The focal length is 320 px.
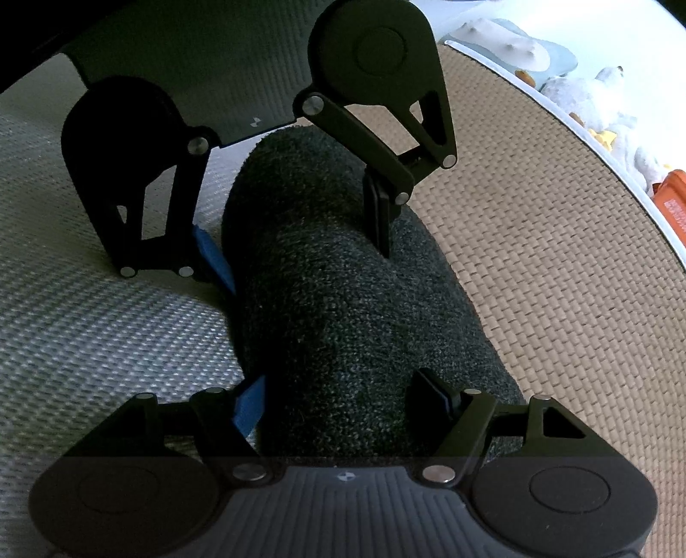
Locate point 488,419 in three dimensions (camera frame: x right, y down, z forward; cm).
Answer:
(4.2, 3.4, 8.2)

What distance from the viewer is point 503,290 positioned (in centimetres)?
36.1

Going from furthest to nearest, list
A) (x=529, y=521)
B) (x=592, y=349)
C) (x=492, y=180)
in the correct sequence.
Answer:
(x=492, y=180)
(x=592, y=349)
(x=529, y=521)

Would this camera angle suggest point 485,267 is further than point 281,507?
Yes

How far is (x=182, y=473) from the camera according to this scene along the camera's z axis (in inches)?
2.12

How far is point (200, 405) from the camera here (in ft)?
0.28

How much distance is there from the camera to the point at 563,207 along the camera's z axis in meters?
0.36

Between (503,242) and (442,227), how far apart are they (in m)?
0.09

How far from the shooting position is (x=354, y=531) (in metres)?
0.04

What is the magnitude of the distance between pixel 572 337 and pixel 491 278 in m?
0.13

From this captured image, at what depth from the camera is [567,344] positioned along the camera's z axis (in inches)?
12.28

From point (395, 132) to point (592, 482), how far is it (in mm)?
524

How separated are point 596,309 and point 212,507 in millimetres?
427

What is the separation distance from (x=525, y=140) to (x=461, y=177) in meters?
0.13

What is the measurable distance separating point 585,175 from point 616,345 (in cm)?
24.8

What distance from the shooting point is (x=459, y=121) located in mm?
456

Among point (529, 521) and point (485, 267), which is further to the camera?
point (485, 267)

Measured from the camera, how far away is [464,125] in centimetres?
45.0

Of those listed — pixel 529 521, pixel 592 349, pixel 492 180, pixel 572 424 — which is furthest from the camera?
pixel 492 180

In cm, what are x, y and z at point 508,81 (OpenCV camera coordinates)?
(29.8, -39.0, 42.8)

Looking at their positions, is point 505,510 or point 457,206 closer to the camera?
point 505,510

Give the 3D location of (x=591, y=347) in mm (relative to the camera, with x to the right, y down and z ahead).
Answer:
(296, 57, 299)

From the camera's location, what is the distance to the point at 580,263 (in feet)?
1.09
